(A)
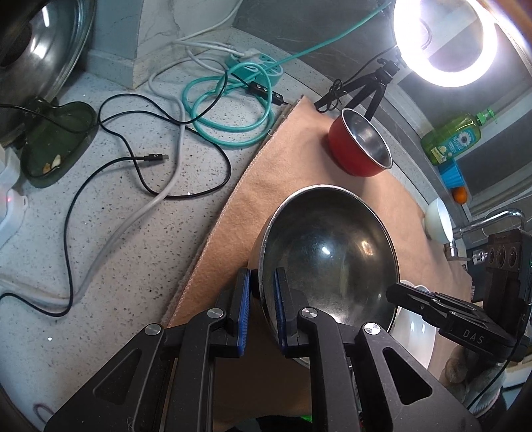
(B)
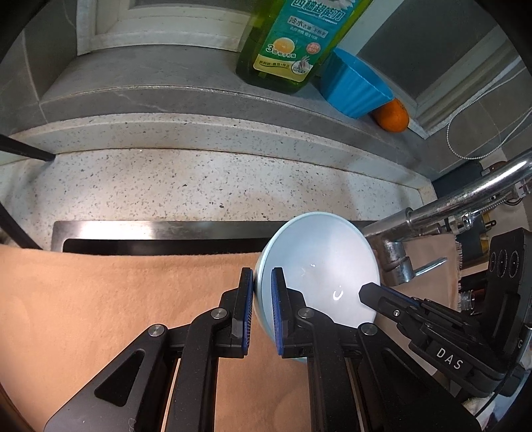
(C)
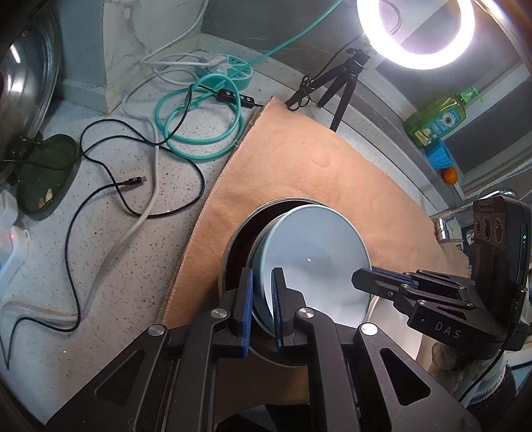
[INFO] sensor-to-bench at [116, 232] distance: 194 mm
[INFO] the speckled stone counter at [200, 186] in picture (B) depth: 223 mm
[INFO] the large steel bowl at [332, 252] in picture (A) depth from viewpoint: 180 mm
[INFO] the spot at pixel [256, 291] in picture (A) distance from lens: 112 mm
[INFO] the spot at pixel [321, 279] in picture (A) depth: 170 mm
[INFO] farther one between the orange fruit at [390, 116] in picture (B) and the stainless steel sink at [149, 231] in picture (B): the orange fruit
